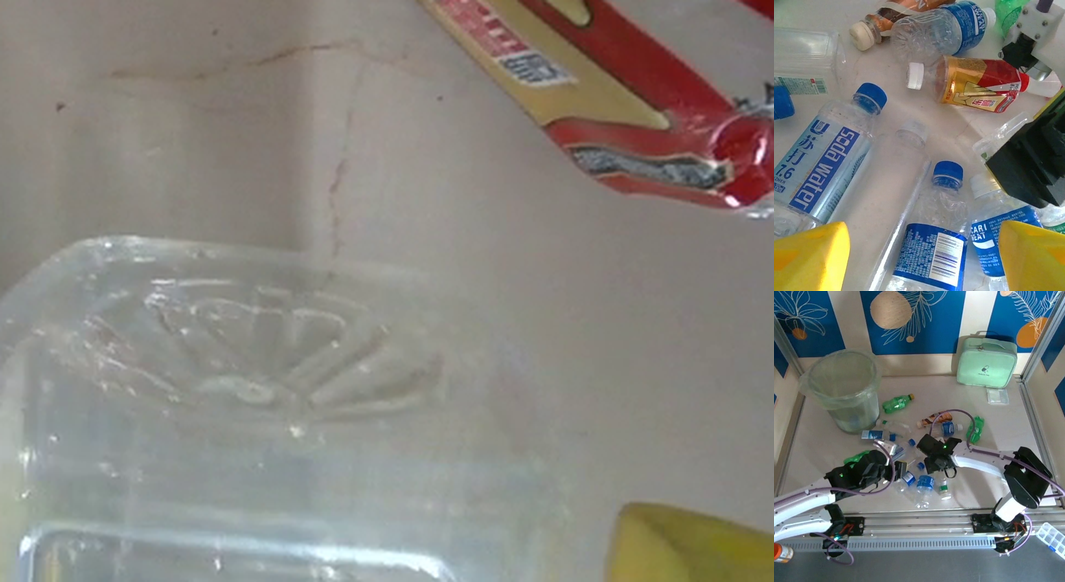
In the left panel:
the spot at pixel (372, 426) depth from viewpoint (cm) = 13
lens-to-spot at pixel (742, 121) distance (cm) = 9
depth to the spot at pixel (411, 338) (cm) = 13
